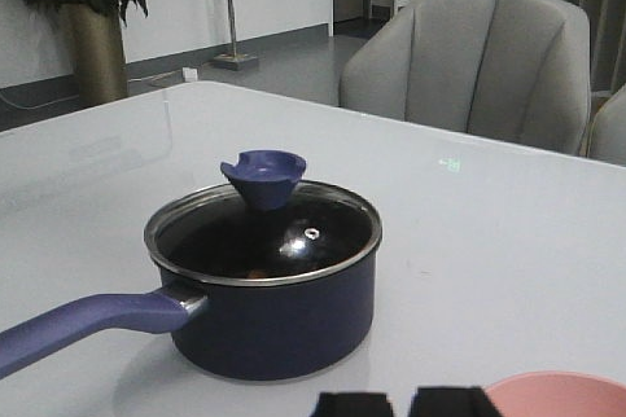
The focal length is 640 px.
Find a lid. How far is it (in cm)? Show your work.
Location: (300, 245)
Edge pixels: (145, 238), (380, 230)
Apparent size = sqrt((380 - 145)^2 + (238 - 230)^2) = 235 px
Physical size: about 16.8 cm
Depth = focal length * physical size / apparent size = 640 * 16.8 / 235 = 45.8 cm
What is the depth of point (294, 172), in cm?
45.7
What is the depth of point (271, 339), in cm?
43.3
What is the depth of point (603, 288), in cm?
58.5
